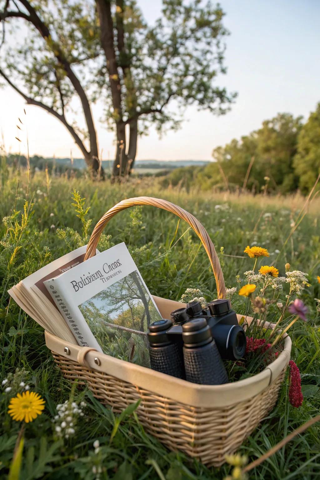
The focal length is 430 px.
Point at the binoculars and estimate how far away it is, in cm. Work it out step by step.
Position in the image: (197, 342)
Opposite edges: (150, 355), (243, 330)
Size in the image = √((243 - 150)² + (355 - 330)²) = 96 px
True size ≈ 15.4 cm
Distance from the camera = focal length · true size / size in the image = 430 · 15.4 / 96 = 69.0 cm
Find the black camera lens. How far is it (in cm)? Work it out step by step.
Position in the image: (230, 341)
Opposite edges: (218, 323), (241, 357)
Size in the image = √((241 - 218)² + (357 - 323)²) = 41 px
True size ≈ 6.5 cm
Distance from the camera = focal length · true size / size in the image = 430 · 6.5 / 41 = 68.2 cm
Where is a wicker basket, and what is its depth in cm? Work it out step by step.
Position in the image: (168, 394)
Opposite edges: (85, 258), (237, 448)
Size in the image = √((237 - 85)² + (448 - 258)²) = 243 px
True size ≈ 36.8 cm
Distance from the camera = focal length · true size / size in the image = 430 · 36.8 / 243 = 65.1 cm
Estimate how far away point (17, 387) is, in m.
0.714
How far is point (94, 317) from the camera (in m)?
0.835
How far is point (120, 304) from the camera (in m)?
0.890
